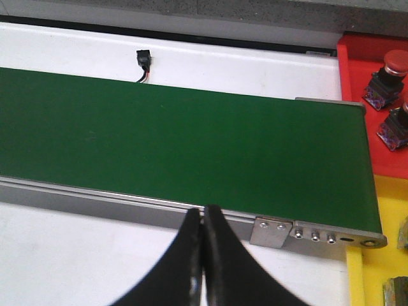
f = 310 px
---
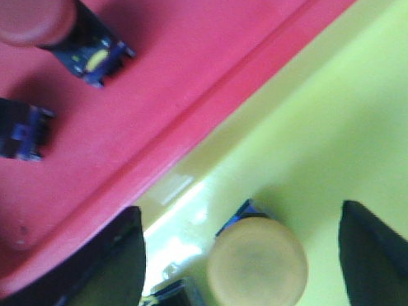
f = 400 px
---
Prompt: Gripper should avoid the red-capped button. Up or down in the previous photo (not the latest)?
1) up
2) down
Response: 2

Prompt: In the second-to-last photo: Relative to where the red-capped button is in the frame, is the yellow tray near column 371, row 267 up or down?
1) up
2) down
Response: 2

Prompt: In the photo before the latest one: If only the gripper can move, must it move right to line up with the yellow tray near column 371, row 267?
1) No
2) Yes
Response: 2

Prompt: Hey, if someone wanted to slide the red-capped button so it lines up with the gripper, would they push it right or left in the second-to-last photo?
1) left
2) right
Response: 1

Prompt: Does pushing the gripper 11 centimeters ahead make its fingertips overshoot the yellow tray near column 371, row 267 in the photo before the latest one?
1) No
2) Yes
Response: 1

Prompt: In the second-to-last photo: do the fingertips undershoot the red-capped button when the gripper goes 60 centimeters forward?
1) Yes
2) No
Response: 2

